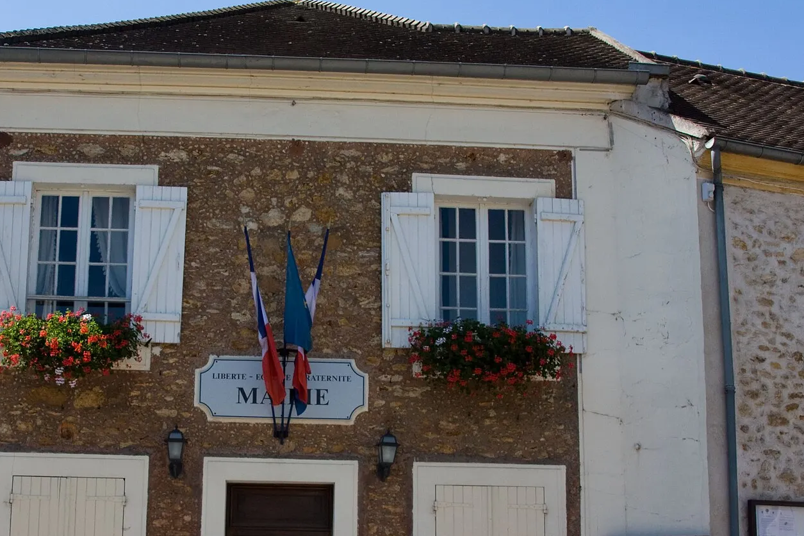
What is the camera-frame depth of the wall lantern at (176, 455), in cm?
878.1
